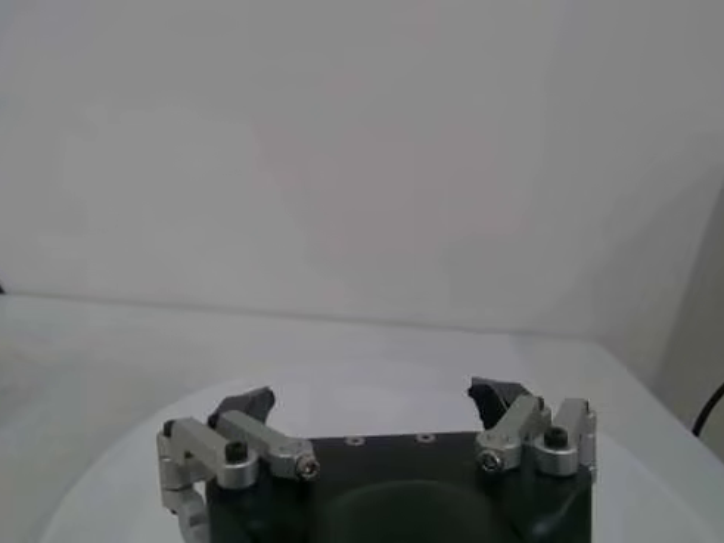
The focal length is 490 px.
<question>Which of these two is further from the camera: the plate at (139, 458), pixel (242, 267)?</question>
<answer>pixel (242, 267)</answer>
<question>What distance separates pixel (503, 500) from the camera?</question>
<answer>124 millimetres</answer>
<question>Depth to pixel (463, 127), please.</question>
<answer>498 millimetres</answer>
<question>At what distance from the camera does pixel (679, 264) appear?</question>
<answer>532 millimetres</answer>
